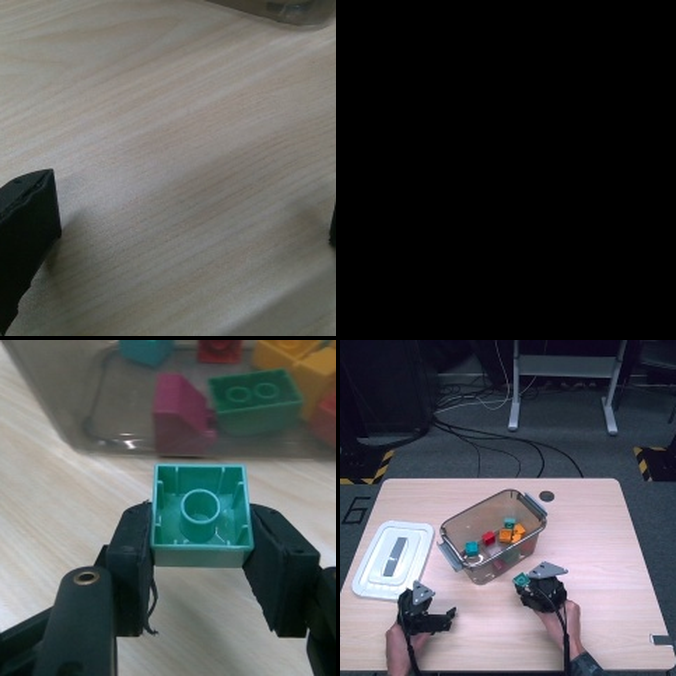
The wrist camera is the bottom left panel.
For my lab report, what is the width of the green two-stud brick at (x=255, y=399)? Answer in cm.
3.9 centimetres
